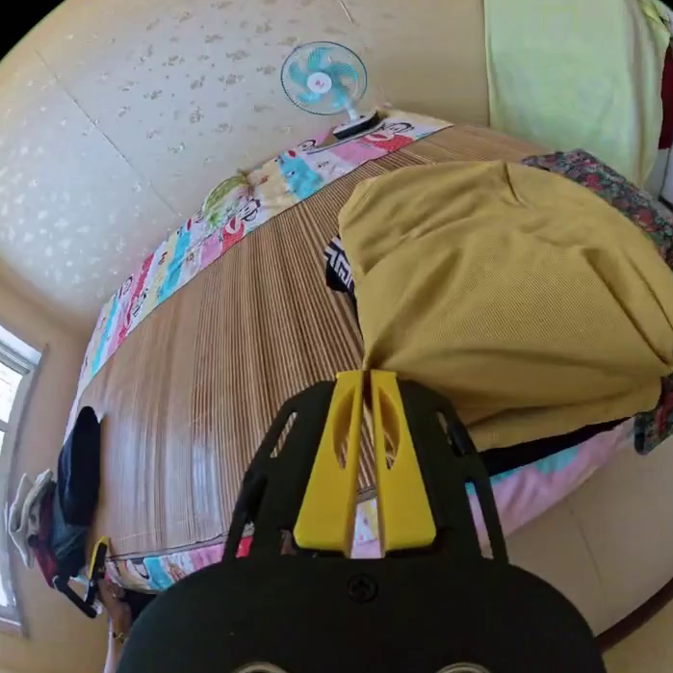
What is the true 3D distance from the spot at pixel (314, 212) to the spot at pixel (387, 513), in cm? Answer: 73.4 cm
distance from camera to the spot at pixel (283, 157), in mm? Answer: 1195 mm
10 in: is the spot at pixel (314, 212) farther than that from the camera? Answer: Yes
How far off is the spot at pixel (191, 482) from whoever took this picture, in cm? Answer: 38.0 cm
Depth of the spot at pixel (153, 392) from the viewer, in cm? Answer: 59.2 cm
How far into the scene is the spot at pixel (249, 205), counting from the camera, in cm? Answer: 97.5 cm
